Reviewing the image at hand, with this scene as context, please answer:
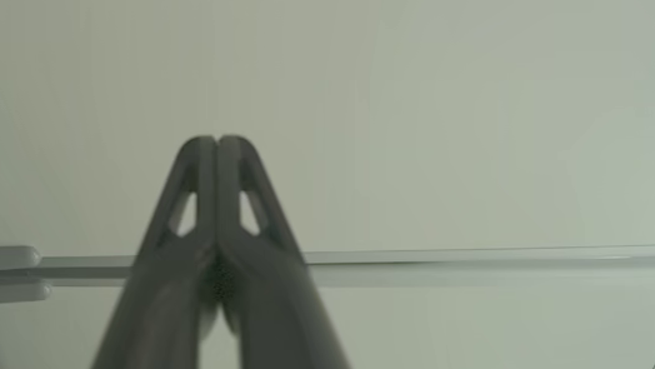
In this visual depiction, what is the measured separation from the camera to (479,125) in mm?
794

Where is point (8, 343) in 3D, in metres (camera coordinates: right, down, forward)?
(-0.539, 0.273, 1.001)

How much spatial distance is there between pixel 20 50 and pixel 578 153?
0.705 m

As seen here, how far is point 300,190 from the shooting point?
2.736ft

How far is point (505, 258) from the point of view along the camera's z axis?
0.935m

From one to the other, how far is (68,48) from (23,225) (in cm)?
30.8

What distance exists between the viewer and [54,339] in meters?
1.001

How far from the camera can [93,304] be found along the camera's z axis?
954 millimetres

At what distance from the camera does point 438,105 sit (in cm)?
76.7

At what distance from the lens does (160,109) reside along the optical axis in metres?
0.720

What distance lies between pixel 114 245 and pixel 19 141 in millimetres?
216

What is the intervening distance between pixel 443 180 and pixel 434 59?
0.191 m

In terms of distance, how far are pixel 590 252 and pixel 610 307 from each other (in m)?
0.121

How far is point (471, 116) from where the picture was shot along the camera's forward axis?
30.82 inches

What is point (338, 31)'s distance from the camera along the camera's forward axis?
26.82 inches

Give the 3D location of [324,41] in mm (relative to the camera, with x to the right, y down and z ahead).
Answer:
(-3, -162, 688)

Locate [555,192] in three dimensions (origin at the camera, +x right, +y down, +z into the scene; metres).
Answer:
(0.304, 0.007, 0.882)
